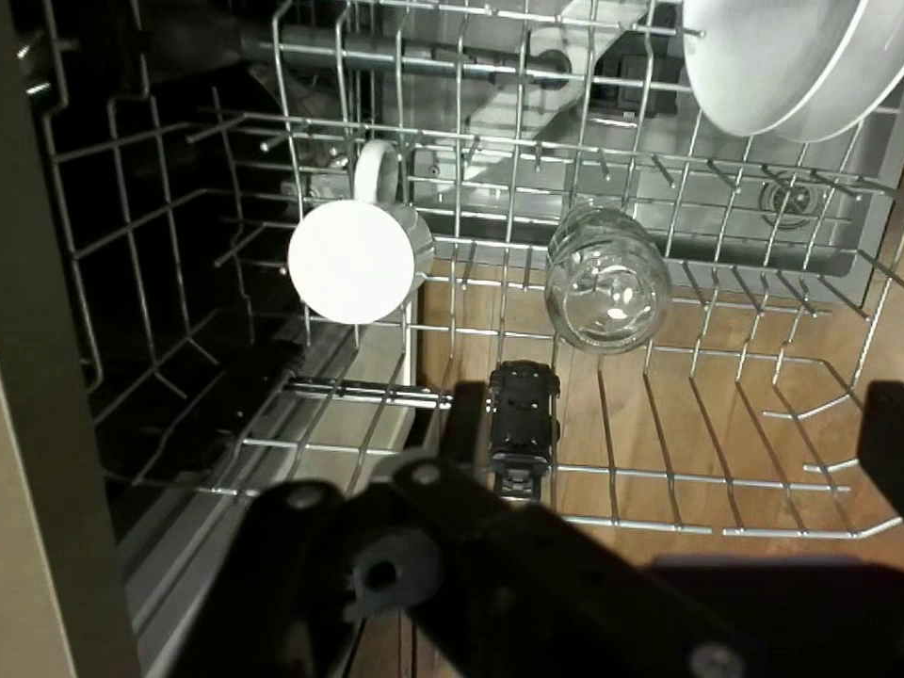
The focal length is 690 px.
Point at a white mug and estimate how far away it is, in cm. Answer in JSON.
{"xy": [360, 250], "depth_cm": 44.9}
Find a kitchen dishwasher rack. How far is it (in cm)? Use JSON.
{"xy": [301, 158], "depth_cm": 52.3}
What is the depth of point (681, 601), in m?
0.077
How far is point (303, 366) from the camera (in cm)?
58.4
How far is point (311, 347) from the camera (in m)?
0.591
